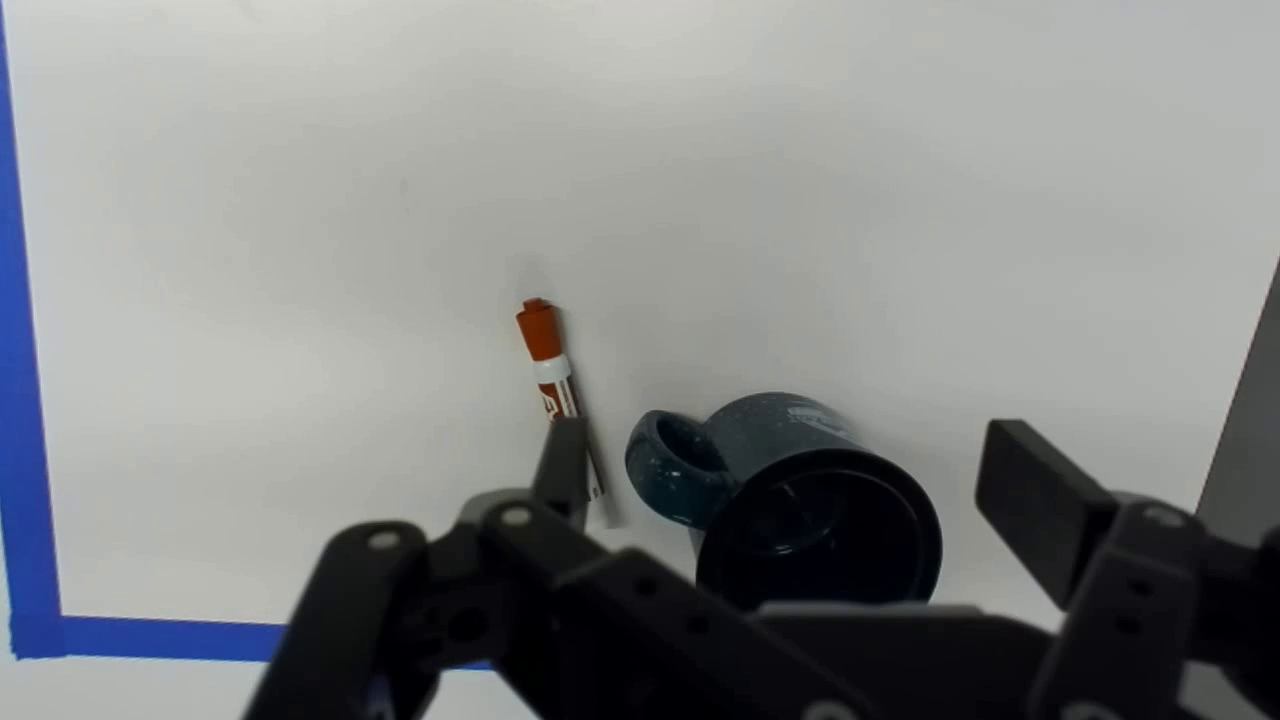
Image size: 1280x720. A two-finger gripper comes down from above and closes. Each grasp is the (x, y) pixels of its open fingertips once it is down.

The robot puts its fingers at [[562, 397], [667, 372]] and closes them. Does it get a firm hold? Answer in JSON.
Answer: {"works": false, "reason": "finger_hits_object"}

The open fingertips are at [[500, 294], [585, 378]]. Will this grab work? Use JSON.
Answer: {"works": false, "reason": "slips"}

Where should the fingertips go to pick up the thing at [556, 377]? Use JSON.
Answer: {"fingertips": [[509, 360], [587, 343]]}

